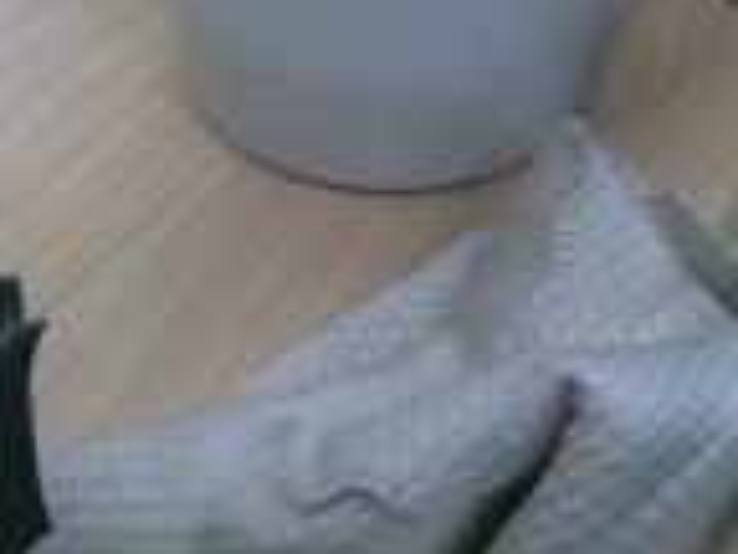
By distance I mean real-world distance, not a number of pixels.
**I'd like to know the distance between the point at (479, 402) and the point at (23, 264). No need to be exact. Reply in plain English.**
Straight-line distance, the point at (479, 402) to the point at (23, 264): 10 centimeters.

**So is the point at (84, 12) further from the camera than 40 centimeters, would you say? Return a boolean.**
false

**Determine the distance from the towel at (545, 525) to the point at (17, 218). No need to be exact. Reply in plain English.**
The distance separating the towel at (545, 525) and the point at (17, 218) is roughly 12 centimeters.

